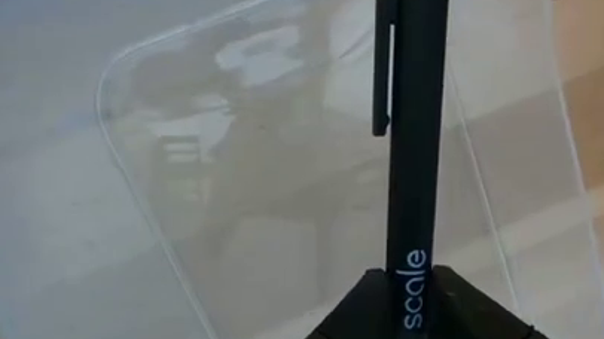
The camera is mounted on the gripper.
please estimate depth for the spot at (582, 94)
Use cm. Roughly is fine. Number only.
18

Looking at this photo, what's the depth of the spot at (146, 125) in cm? Roughly is fine. Number only.
17

what's the real distance the spot at (328, 8) to the spot at (582, 94)
Use cm. Roughly is fine. Number only.
11

What's the depth to the spot at (543, 205) in cm? Roughly is fine. Number only.
19

The spot at (458, 122) to the spot at (512, 195), how far in cm? Roughly is fine. Number only.
4

